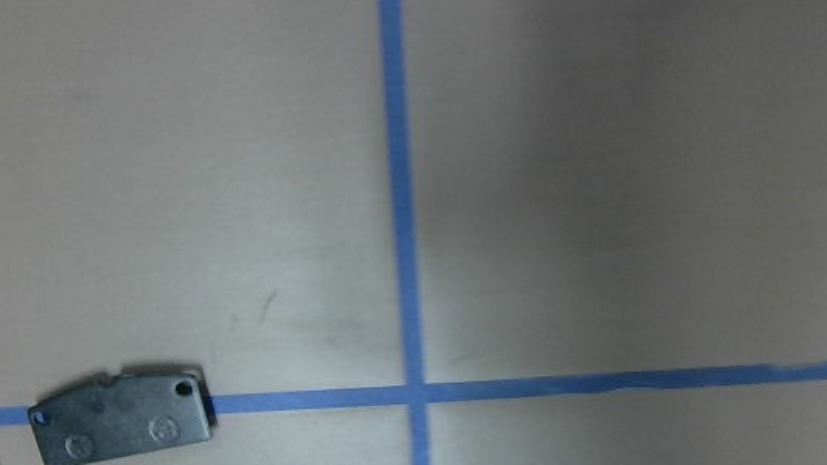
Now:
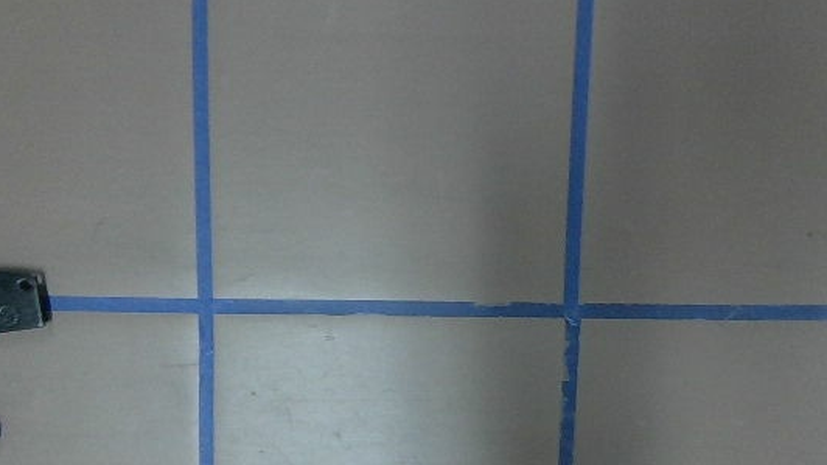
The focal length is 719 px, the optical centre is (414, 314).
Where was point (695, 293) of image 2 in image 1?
out of view
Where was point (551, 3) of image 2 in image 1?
out of view
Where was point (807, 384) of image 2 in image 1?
out of view
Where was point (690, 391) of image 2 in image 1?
out of view
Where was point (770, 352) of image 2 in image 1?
out of view
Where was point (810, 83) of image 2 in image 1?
out of view
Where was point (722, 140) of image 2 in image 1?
out of view
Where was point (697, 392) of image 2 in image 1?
out of view
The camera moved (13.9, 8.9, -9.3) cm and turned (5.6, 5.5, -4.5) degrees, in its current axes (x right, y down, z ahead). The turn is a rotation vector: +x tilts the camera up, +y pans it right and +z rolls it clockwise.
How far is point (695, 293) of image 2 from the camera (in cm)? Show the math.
Match in image 1: out of view, so can't triangulate
Depth: about 47.6 cm
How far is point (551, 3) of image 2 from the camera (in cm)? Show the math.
Match in image 1: out of view, so can't triangulate
Depth: about 44.9 cm
